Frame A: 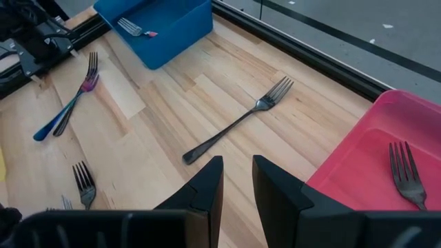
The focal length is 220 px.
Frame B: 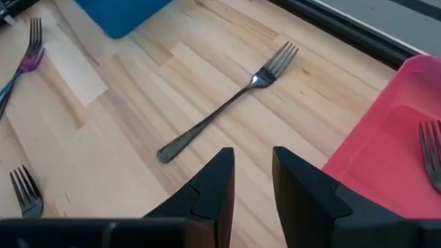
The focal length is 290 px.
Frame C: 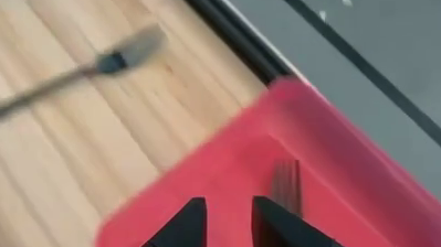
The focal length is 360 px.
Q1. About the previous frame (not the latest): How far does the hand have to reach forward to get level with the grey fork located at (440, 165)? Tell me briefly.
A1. About 13.2 cm, forward only.

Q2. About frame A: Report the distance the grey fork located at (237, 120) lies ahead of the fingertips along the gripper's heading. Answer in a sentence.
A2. The grey fork located at (237, 120) is 23.3 cm ahead.

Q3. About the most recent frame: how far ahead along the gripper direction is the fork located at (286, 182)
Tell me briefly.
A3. Approximately 16.8 cm.

